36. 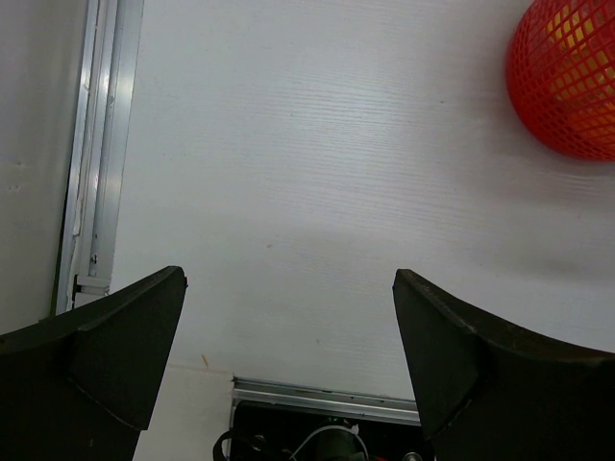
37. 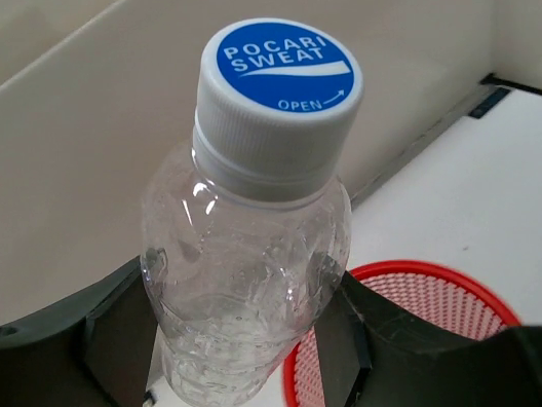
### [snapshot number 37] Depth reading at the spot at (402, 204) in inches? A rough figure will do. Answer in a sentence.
It's 32 in away.

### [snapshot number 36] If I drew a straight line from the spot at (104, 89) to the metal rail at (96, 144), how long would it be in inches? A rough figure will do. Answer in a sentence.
I get 2 in.

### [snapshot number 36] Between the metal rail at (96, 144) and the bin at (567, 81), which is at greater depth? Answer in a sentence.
The metal rail is the farther one.

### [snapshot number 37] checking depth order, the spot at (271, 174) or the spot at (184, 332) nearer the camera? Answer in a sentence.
It's the spot at (271, 174).

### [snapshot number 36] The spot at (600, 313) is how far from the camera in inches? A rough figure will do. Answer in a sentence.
The depth is 14 in.

